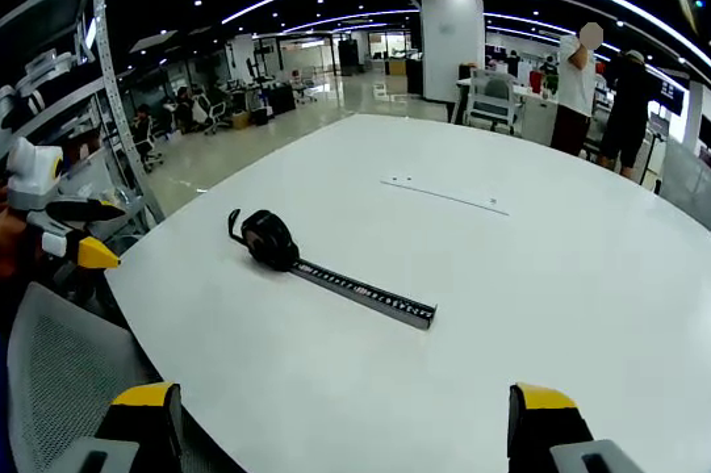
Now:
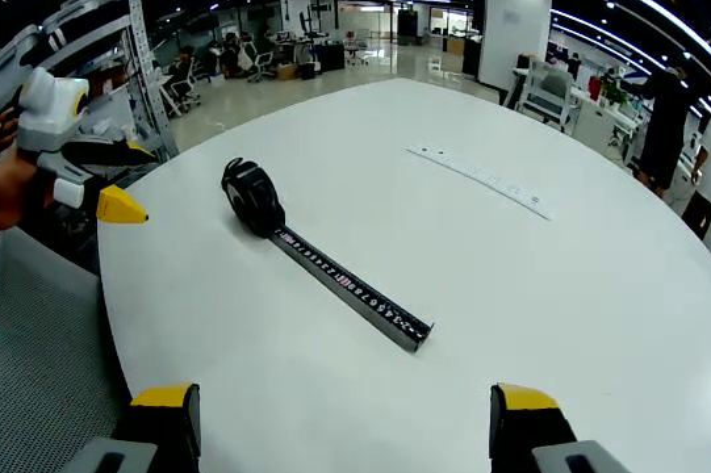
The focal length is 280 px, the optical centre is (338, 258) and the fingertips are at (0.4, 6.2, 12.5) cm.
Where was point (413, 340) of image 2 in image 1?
[426, 320]
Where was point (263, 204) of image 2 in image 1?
[282, 243]
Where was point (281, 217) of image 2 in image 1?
[296, 252]
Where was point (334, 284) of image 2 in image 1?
[354, 295]
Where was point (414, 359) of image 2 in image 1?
[426, 336]
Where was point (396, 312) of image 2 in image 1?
[406, 303]
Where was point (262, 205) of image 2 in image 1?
[281, 244]
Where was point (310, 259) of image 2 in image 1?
[329, 280]
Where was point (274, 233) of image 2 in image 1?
[292, 266]
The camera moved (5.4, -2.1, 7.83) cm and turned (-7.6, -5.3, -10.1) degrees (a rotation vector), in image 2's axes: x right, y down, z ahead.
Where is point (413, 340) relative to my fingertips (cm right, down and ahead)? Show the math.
In image 1: (426, 320)
Lens distortion: small
Corrected for the turn = (426, 320) rotated by (7.6, 5.3, 10.1) degrees = (443, 300)
Parallax in y = 300 - 340 = -40 px
Pixels from centre = 300 - 258 = 42 px
Depth = (focal length * move down - pixels from centre * move ahead) / parallax = (280 * (-2.1) - 42 * 7.83) / (-40) = (-588 - 328.86) / (-40) = -916.86 / (-40) = 22.9 cm
Right of the camera ≈ 6.5 cm
Down from the camera ≈ 7.1 cm
From the fingertips = (right, down, depth) - fingertips = (6.5, 7.1, 22.9) - (0.4, 6.2, 12.5) = (6.1, 0.9, 10.4) cm
If I closed now, would that point be between the fingertips? no
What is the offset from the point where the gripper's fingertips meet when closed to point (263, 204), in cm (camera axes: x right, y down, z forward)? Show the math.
In image 1: (282, 243)
Lens distortion: small
Corrected for the turn = (282, 243) rotated by (7.6, 5.3, 10.1) degrees = (314, 198)
Parallax in x = 314 - 263 = 51 px
Pixels from centre = 314 - 338 = -24 px
Depth = (focal length * move right - pixels from centre * move ahead) / parallax = (280 * 5.4 - (-24) * 7.83) / 51 = (1512 - (-187.92)) / 51 = 1699.92 / 51 = 33.3 cm
Right of the camera ≈ -9.2 cm
Down from the camera ≈ -6.7 cm
From the fingertips = (right, down, depth) - fingertips = (-9.2, -6.7, 33.3) - (0.4, 6.2, 12.5) = (-9.6, -12.9, 20.8) cm
If I closed now, would that point be between the fingertips? no
